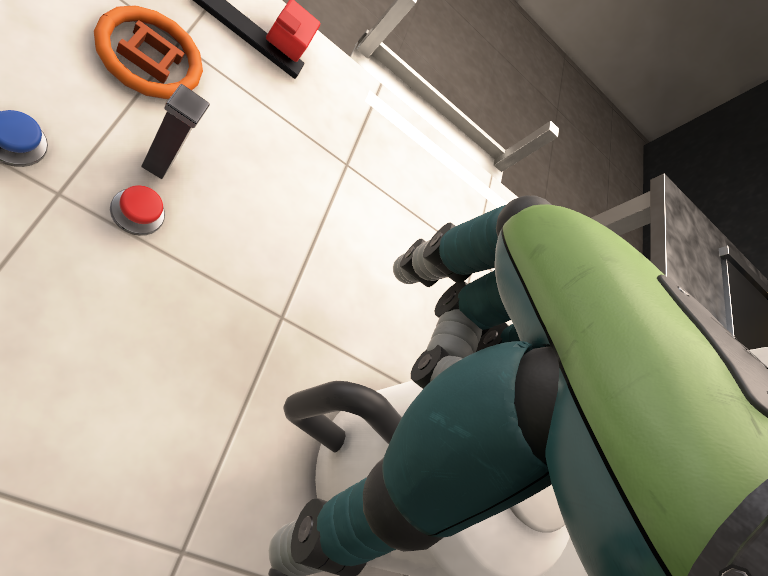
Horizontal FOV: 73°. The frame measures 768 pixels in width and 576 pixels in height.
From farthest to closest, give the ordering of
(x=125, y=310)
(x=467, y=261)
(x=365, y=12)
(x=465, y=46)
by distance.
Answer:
1. (x=465, y=46)
2. (x=365, y=12)
3. (x=125, y=310)
4. (x=467, y=261)

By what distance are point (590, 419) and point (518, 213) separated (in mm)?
65

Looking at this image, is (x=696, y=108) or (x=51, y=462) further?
(x=696, y=108)

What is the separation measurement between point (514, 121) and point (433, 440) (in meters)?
2.816

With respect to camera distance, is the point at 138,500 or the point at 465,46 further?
the point at 465,46

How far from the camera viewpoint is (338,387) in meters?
0.406

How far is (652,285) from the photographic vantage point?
0.101 metres

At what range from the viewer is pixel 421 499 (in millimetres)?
108

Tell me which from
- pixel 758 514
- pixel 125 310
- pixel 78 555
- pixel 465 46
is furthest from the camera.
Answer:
pixel 465 46

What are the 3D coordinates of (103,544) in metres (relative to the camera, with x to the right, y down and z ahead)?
(-0.235, 0.215, 0.438)

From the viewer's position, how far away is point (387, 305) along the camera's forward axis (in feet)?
2.274

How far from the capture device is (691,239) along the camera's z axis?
139.5 cm

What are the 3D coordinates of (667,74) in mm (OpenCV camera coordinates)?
(1748, -1317, 3221)

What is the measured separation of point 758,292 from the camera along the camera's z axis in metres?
1.526

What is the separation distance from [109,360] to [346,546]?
0.428 m

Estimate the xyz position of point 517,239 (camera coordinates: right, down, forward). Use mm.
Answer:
(31, -11, 123)

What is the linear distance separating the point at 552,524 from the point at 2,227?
0.533 metres

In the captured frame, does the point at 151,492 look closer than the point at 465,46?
Yes

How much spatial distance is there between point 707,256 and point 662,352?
1584mm

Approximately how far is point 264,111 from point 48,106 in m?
0.240

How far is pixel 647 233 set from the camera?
10.269 feet

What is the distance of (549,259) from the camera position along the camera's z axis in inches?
4.37

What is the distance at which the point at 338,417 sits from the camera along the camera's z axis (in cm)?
57.2
